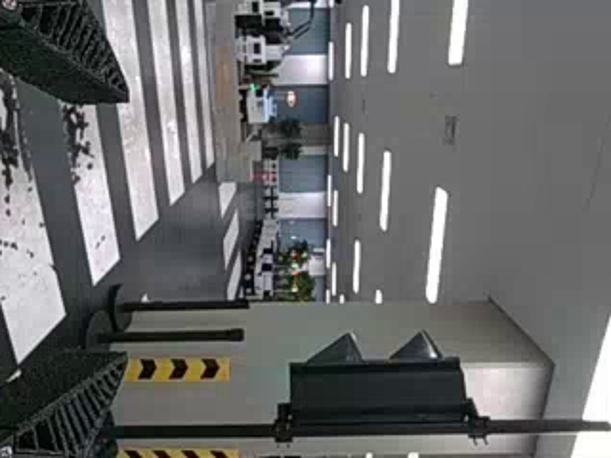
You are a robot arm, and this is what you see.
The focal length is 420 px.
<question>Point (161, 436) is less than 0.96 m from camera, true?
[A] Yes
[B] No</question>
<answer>B</answer>
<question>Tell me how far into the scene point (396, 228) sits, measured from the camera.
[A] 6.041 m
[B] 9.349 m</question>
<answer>A</answer>
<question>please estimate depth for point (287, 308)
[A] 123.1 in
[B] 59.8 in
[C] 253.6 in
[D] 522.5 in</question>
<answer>A</answer>
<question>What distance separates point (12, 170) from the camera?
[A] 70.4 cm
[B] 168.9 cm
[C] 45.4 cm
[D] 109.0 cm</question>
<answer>B</answer>
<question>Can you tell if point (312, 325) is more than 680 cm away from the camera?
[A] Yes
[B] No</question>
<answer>B</answer>
